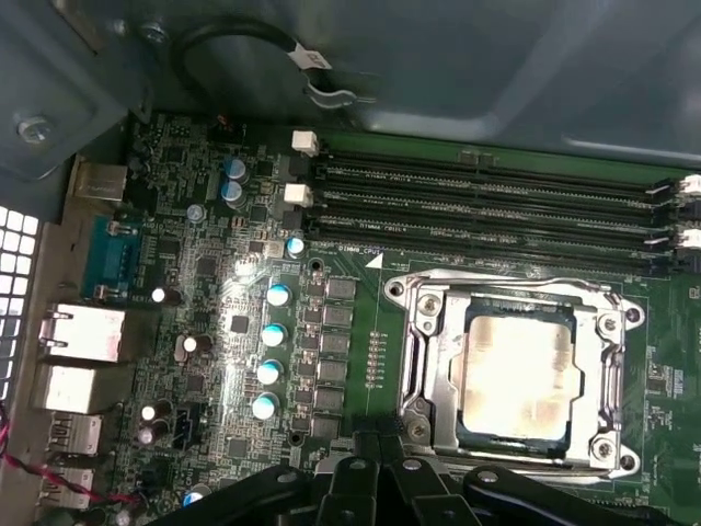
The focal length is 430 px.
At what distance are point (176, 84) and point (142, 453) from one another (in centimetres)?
13.5

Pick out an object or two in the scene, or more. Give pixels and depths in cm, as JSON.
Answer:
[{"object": "board", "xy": [197, 274], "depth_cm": 17.2}, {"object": "cpu", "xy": [516, 372], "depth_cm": 16.1}]

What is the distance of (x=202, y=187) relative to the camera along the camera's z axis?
176 millimetres

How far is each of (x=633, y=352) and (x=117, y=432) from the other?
7.97 inches

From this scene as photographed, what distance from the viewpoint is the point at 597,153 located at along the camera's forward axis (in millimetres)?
176

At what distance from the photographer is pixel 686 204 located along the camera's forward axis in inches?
6.39

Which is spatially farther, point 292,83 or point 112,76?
point 292,83

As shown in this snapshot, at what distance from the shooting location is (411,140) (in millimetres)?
179

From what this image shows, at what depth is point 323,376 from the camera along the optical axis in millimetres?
162

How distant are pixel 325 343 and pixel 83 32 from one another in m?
0.118

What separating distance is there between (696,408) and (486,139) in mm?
135

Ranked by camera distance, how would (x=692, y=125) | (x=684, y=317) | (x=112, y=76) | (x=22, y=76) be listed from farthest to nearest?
(x=684, y=317)
(x=692, y=125)
(x=112, y=76)
(x=22, y=76)

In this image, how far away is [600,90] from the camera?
0.136m

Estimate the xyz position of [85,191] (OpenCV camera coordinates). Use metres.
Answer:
(-0.092, -0.027, 0.149)

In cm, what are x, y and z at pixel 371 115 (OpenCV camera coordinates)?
(0.9, -6.1, 17.4)

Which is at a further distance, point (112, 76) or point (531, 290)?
point (531, 290)

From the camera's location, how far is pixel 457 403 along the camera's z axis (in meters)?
0.160

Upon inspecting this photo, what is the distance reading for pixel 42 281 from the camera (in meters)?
0.138
